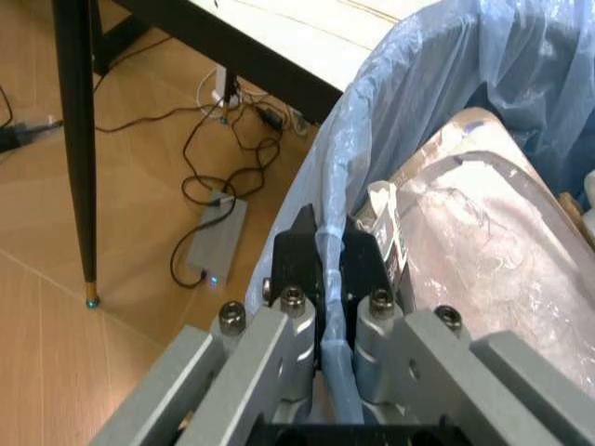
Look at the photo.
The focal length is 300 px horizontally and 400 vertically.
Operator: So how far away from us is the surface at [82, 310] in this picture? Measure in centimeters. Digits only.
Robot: 84
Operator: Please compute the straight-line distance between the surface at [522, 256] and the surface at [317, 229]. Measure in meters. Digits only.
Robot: 0.12
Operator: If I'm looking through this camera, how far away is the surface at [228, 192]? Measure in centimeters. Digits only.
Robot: 117
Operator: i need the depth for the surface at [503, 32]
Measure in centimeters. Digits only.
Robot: 15
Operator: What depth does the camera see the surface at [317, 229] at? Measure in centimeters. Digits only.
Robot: 12
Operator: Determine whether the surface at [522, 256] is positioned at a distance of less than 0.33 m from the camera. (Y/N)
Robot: Y.
